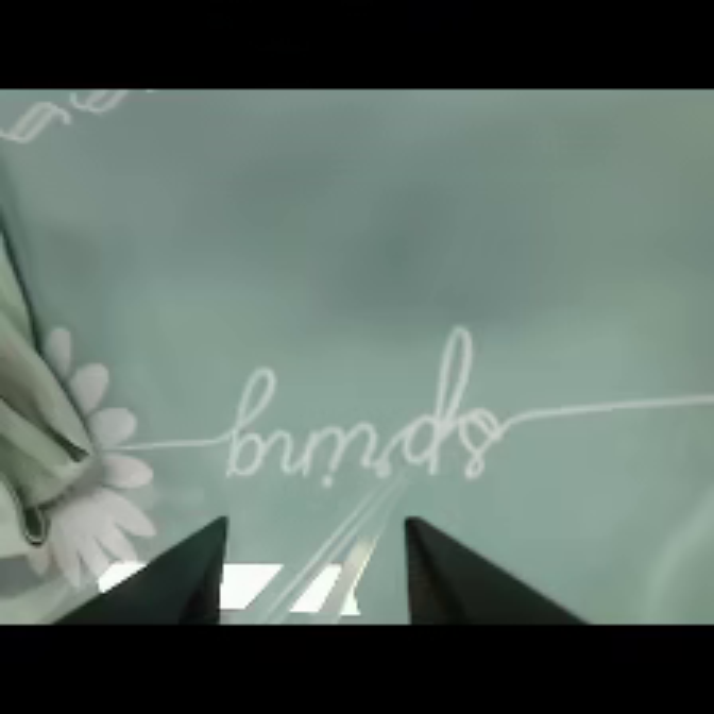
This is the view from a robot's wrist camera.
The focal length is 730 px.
[request] Between the surface at 610,132 and the surface at 205,157, how far is it?
1. 6.4 cm
2. 3.4 cm
3. 12.0 cm
4. 1.8 cm
[reply] 3. 12.0 cm
[request] How far back from the lens is the surface at 610,132?
1. 27.8 cm
2. 18.1 cm
[reply] 2. 18.1 cm
[request] How much distance separates the camera from the surface at 259,125?
1. 7.4 cm
2. 12.8 cm
3. 38.4 cm
4. 22.1 cm
[reply] 4. 22.1 cm
